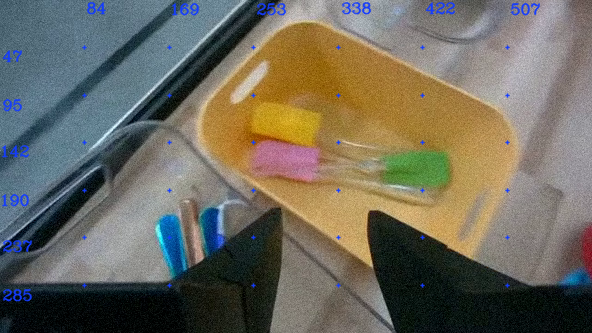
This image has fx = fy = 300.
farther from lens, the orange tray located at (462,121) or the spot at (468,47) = The spot at (468,47)
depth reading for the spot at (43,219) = 0.264 m
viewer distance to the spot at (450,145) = 0.260 m
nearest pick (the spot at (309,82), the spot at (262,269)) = The spot at (262,269)
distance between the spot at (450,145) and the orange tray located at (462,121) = 0.031 m
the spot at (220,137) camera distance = 0.229 m
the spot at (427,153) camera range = 0.272 m
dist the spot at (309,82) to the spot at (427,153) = 0.132 m
